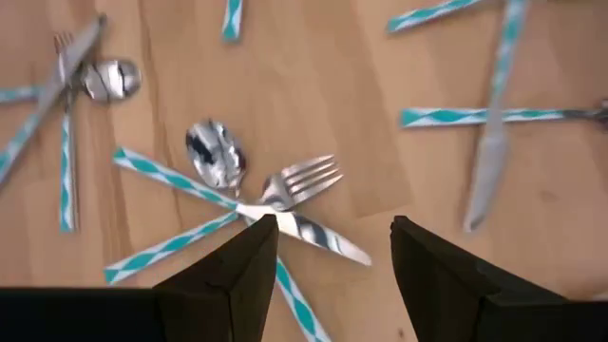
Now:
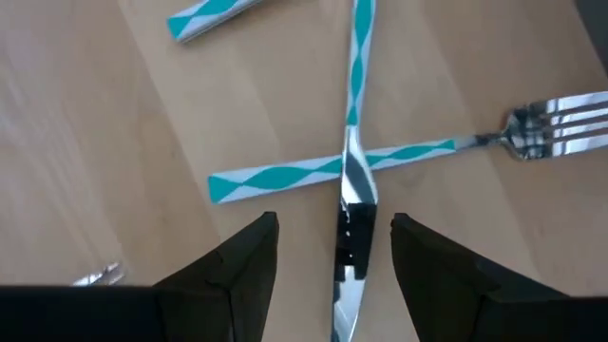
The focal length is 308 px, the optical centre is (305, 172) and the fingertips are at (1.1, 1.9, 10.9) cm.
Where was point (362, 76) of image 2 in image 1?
[510, 63]
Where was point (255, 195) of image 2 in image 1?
[430, 124]
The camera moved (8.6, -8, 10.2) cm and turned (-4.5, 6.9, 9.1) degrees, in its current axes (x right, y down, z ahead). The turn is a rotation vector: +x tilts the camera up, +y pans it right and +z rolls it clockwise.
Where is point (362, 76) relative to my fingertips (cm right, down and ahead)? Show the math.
Match in image 1: (510, 63)
Lens distortion: small
Corrected for the turn = (510, 63) rotated by (4.5, -6.9, -9.1) degrees = (446, 16)
Disparity in x = 446 − 362 = 84 px
Pixels from centre = 446 − 305 = 141 px
Depth = (focal length × move right − pixels from centre × move ahead) / disparity = (308 × 8.6 − 141 × 10.2) / 84 = (2648.8 − 1438.2) / 84 = 1210.6 / 84 = 14.4 cm
Right of the camera = (x − centre x) × depth / focal length = (362 − 305) × 14.4 / 308 = 2.7 cm
Down from the camera = (y − centre y) × depth / focal length = (76 − 172) × 14.4 / 308 = -4.5 cm
Offset = (right, down, depth) − fingertips = (2.7, -4.5, 14.4) − (1.1, 1.9, 10.9) = (1.6, -6.4, 3.5) cm
Would the fingertips close on that exact spot? no
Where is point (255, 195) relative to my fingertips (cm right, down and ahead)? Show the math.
Match in image 1: (430, 124)
Lens distortion: small
Corrected for the turn = (430, 124) rotated by (4.5, -6.9, -9.1) degrees = (380, 85)
Disparity in x = 380 − 255 = 125 px
Pixels from centre = 380 − 305 = 75 px
Depth = (focal length × move right − pixels from centre × move ahead) / disparity = (308 × 8.6 − 75 × 10.2) / 125 = (2648.8 − 765) / 125 = 1883.8 / 125 = 15.1 cm
Right of the camera = (x − centre x) × depth / focal length = (255 − 305) × 15.1 / 308 = -2.5 cm
Down from the camera = (y − centre y) × depth / focal length = (195 − 172) × 15.1 / 308 = 1.1 cm
Offset = (right, down, depth) − fingertips = (-2.5, 1.1, 15.1) − (1.1, 1.9, 10.9) = (-3.6, -0.8, 4.2) cm
Would the fingertips close on that exact spot? no
